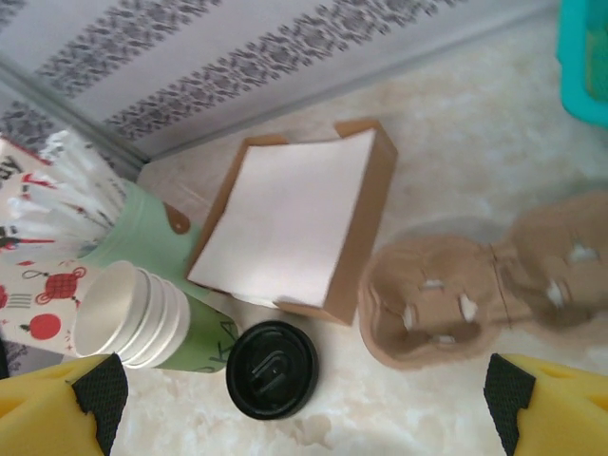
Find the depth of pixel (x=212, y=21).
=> 513 millimeters
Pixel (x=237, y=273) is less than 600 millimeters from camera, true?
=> yes
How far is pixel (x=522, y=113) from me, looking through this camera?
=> 364 millimeters
